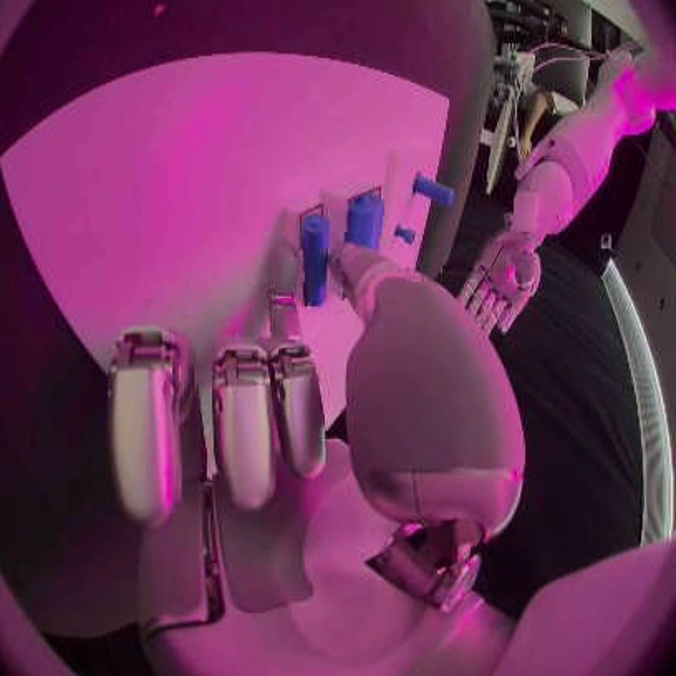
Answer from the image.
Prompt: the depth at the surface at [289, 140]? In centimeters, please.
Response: 9.7 centimeters

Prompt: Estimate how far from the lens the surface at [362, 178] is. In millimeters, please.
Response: 157 millimeters

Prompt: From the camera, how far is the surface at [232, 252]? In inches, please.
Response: 4.1 inches

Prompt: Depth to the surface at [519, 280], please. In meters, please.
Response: 0.308 meters

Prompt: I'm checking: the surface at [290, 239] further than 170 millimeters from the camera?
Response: No

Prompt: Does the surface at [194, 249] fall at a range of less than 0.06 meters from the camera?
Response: No

